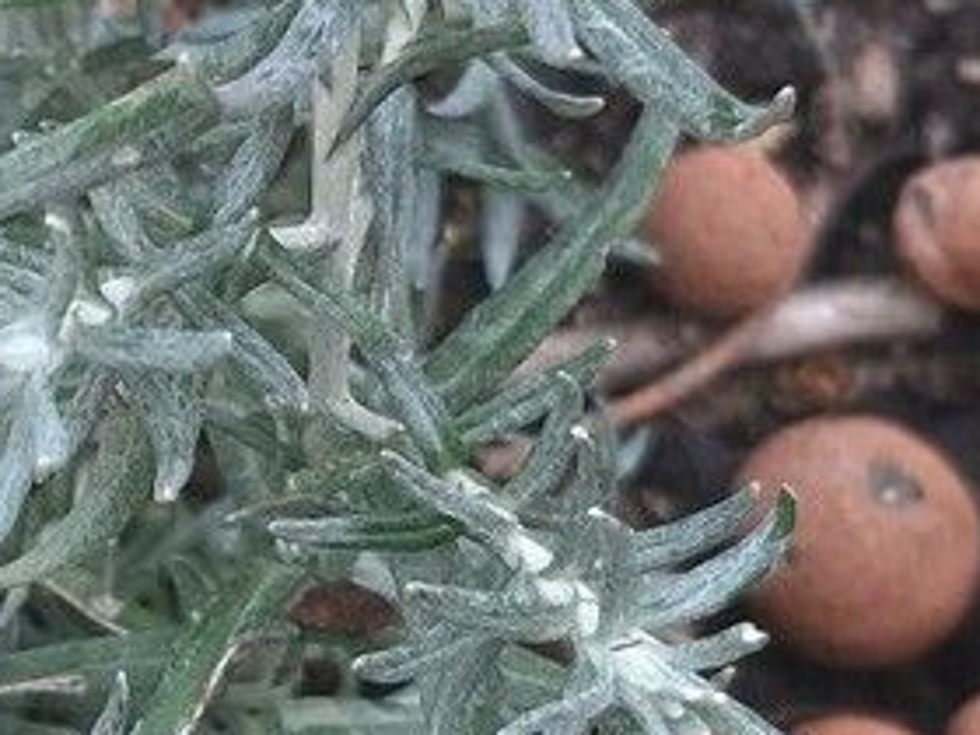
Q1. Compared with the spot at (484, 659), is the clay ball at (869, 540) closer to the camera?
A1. no

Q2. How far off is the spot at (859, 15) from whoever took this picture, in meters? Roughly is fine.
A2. 0.28 meters

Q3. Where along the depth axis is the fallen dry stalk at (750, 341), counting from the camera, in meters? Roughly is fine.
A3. 0.27 meters

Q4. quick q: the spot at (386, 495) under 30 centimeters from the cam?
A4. yes

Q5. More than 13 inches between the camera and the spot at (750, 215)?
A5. no

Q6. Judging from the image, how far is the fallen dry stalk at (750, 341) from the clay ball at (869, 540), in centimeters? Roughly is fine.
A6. 2 centimeters

